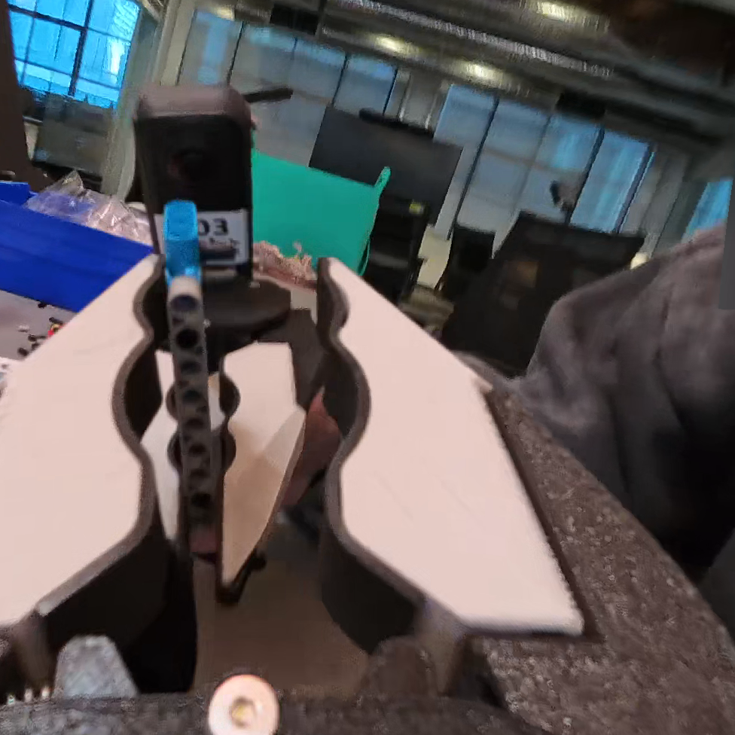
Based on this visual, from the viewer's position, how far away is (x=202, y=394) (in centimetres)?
13.6

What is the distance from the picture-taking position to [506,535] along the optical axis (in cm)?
7.8

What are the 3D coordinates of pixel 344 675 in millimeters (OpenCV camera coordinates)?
(-15, 144, 302)

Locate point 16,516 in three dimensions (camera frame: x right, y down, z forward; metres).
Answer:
(-0.043, 0.018, 0.068)

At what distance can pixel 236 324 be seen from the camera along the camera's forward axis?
0.23m

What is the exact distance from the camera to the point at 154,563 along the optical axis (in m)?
0.07

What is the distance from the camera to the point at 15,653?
57mm

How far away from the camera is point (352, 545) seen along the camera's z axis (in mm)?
74

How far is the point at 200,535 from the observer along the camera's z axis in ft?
0.48

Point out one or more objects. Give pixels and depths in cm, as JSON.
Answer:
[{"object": "blue bin", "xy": [30, 243], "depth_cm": 60.8}, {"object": "beam", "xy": [190, 412], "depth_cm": 13.7}]

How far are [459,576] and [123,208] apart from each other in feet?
2.44

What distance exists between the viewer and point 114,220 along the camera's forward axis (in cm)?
69.3
